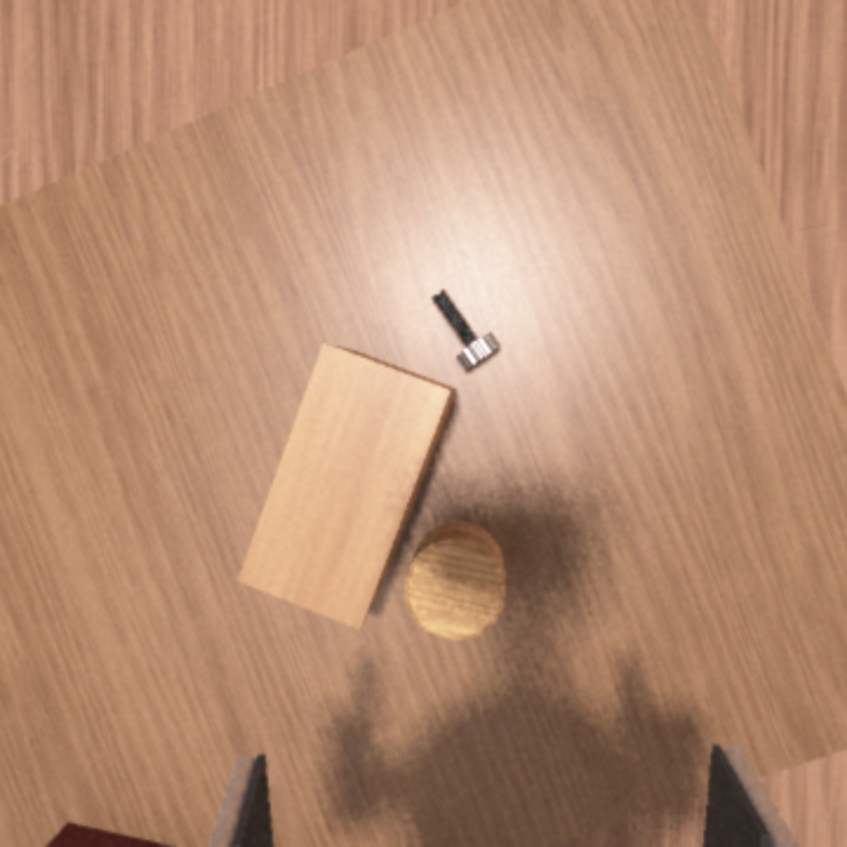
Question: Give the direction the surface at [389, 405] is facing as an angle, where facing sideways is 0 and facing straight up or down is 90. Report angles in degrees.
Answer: 90°

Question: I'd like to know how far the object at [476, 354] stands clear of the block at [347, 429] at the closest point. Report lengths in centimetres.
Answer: 0.7 cm

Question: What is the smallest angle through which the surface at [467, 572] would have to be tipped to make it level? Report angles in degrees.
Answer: 0°

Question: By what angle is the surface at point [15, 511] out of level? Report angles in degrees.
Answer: 0°

